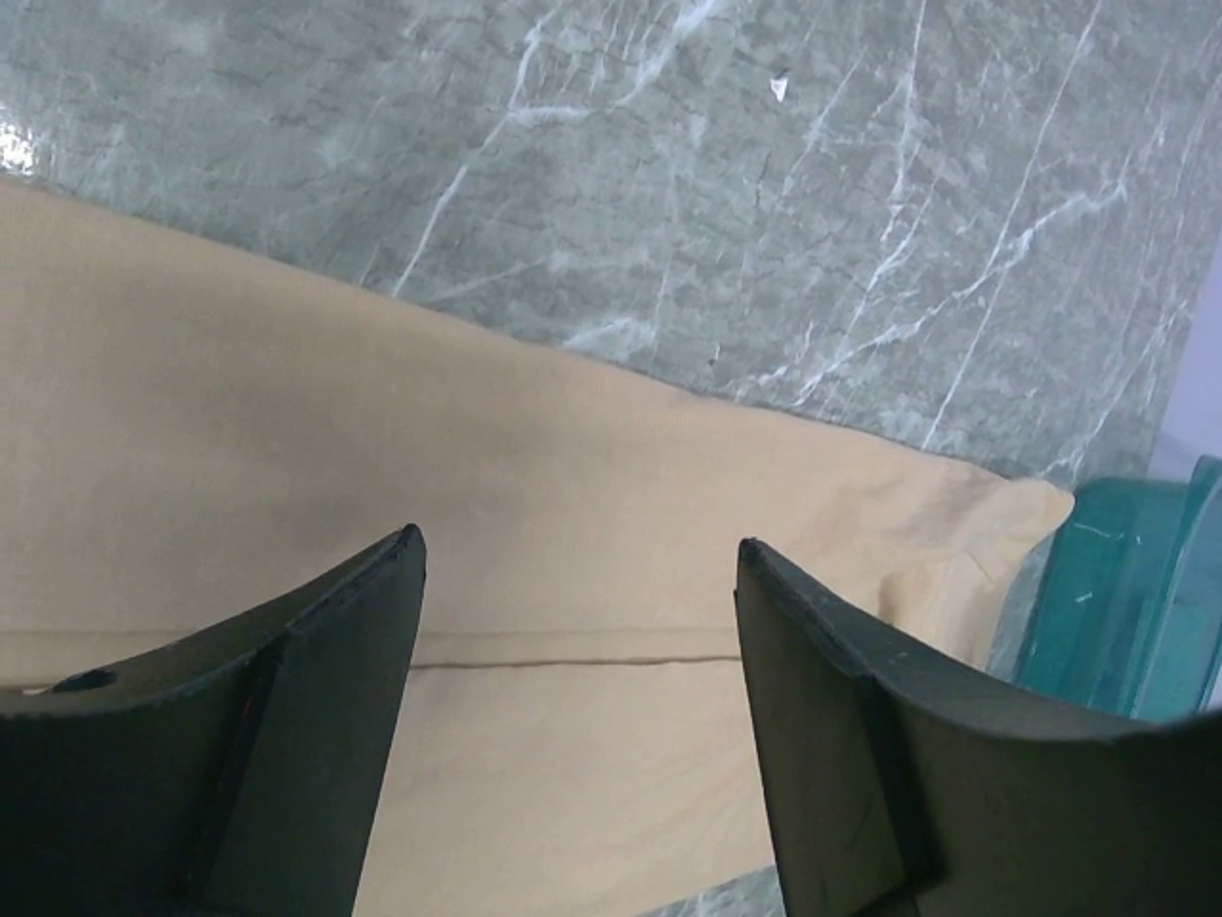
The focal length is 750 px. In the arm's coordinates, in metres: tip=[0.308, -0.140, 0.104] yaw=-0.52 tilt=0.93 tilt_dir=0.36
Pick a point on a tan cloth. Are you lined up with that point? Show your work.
Tan cloth: pixel (222, 415)
Going straight down, the gripper lands at: (387, 469)
Error right in the image ~ -0.042 m
Error up in the image ~ 0.020 m
Image right, in the arm's axes = (cos(yaw), sin(yaw)) = (cos(-0.52), sin(-0.52)) = (0.868, -0.497)
Image up, in the arm's axes = (-sin(yaw), cos(yaw)) = (0.497, 0.868)
Move = error right * image right + error up * image up = -0.042 * (0.868, -0.497) + 0.020 * (0.497, 0.868) = (-0.027, 0.038) m
Target = tip + move = (0.308, -0.140) + (-0.027, 0.038) = (0.281, -0.102) m
Length of the move = sqrt((-0.027)**2 + 0.038**2) = 0.047 m
Lined up (within 0.02 m)? 0.047 >= 0.02, so no
